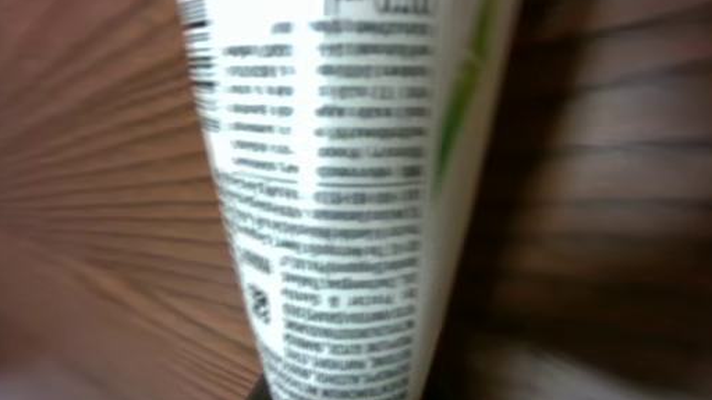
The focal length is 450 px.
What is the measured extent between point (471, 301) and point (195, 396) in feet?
0.450

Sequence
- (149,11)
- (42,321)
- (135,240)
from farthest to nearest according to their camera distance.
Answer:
(42,321) → (135,240) → (149,11)

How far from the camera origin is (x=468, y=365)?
10.5 cm

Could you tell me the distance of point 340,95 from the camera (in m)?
0.048

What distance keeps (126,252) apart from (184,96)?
3.39 inches

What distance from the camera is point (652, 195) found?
7.6cm

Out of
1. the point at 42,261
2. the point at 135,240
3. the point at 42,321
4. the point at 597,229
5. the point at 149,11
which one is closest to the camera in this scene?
the point at 597,229

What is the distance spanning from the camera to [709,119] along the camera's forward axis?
7.0cm

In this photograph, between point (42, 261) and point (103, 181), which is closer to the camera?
point (103, 181)

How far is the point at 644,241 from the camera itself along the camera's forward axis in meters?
0.079

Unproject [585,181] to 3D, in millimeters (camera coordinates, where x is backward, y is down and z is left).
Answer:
(-82, -3, -41)

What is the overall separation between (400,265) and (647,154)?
0.164ft

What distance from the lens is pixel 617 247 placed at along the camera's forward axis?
81 mm

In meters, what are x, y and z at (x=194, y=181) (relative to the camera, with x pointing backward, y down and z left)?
(-0.151, -0.006, 0.054)

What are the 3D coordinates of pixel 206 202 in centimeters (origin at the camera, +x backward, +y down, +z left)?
(-14.9, 0.1, 5.0)

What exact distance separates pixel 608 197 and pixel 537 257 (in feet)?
0.058

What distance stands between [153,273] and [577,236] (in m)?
0.158

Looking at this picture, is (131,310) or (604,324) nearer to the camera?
(604,324)

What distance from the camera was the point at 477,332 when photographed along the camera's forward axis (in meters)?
0.102

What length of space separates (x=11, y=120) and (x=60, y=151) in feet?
0.182

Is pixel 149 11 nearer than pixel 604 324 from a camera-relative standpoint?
No

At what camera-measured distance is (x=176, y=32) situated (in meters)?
0.138

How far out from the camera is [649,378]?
8.3 cm
